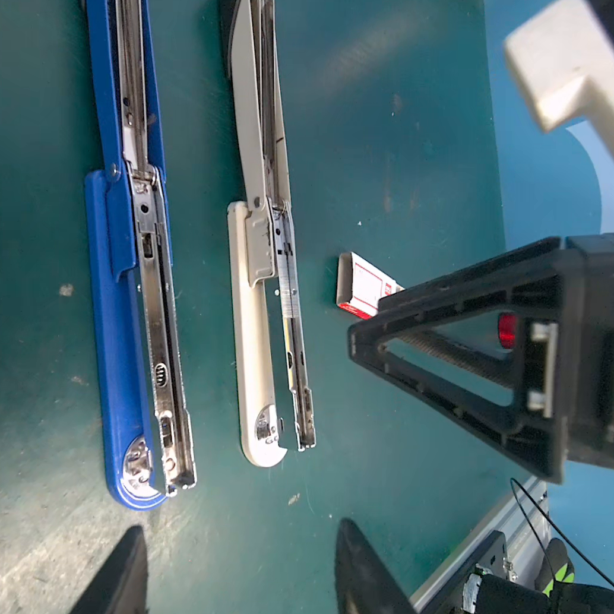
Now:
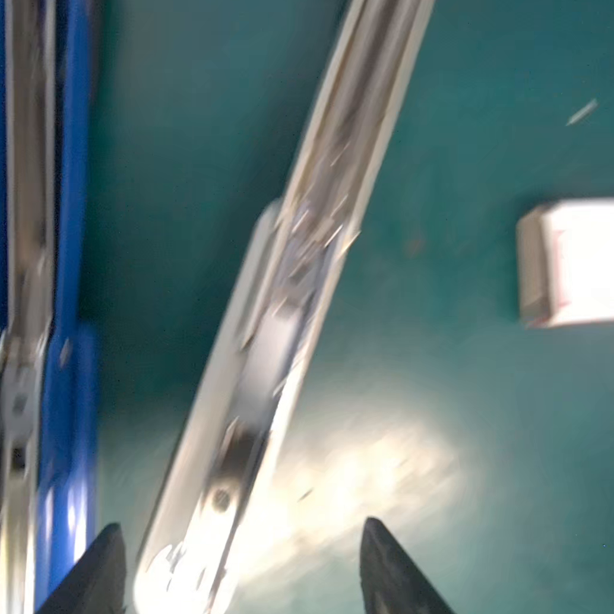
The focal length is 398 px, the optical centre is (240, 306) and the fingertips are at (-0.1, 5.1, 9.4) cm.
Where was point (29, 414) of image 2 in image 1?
[151, 215]
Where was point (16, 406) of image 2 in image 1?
[142, 206]
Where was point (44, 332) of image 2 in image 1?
[147, 167]
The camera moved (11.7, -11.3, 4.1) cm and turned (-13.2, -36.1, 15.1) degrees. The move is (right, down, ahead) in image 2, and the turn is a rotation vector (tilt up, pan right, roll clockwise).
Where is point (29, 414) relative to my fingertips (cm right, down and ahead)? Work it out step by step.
Same point in image 1: (151, 215)
Lens distortion: small
Corrected for the turn = (151, 215) rotated by (13.2, 36.1, -15.1) degrees = (376, 97)
Shift in x = 376 − 29 = 347 px
Pixels from centre = 376 − 240 = 136 px
Depth = (focal length × move right − pixels from centre × move ahead) / shift = (398 × 11.7 − 136 × 4.1) / 347 = (4656.6 − 557.6) / 347 = 4099 / 347 = 11.8 cm
Right of the camera ≈ -6.2 cm
Down from the camera ≈ 2.9 cm
Offset = (right, down, depth) − fingertips = (-6.2, 2.9, 11.8) − (-0.1, 5.1, 9.4) = (-6.1, -2.2, 2.4) cm
Between the fingers? no
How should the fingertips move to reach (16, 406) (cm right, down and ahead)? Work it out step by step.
Same point in image 1: (142, 206)
Lens distortion: small
Corrected for the turn = (142, 206) rotated by (13.2, 36.1, -15.1) degrees = (363, 92)
Shift in x = 363 − 16 = 347 px
Pixels from centre = 363 − 240 = 123 px
Depth = (focal length × move right − pixels from centre × move ahead) / shift = (398 × 11.7 − 123 × 4.1) / 347 = (4656.6 − 504.3) / 347 = 4152.3 / 347 = 12.0 cm
Right of the camera ≈ -6.7 cm
Down from the camera ≈ 2.8 cm
Offset = (right, down, depth) − fingertips = (-6.7, 2.8, 12.0) − (-0.1, 5.1, 9.4) = (-6.6, -2.3, 2.6) cm
Between the fingers? no
